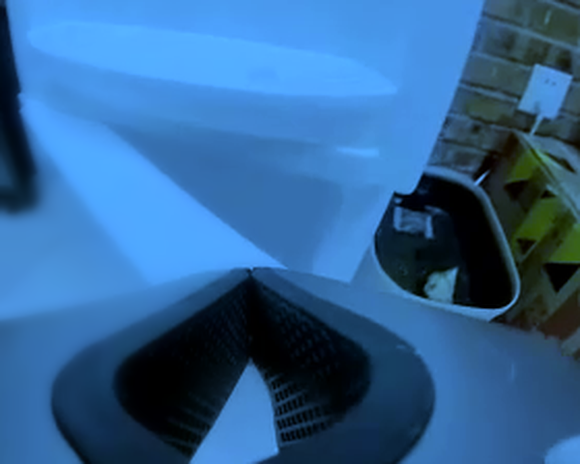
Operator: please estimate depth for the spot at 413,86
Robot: 5.2 inches
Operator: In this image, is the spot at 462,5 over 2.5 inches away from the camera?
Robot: Yes
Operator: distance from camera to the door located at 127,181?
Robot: 5.6 inches
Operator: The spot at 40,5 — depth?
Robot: 5.2 inches
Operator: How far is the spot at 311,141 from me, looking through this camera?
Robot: 6.2 inches
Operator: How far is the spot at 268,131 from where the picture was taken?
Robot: 6.0 inches
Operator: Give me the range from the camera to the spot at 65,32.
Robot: 5.6 inches
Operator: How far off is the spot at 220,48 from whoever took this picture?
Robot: 5.8 inches
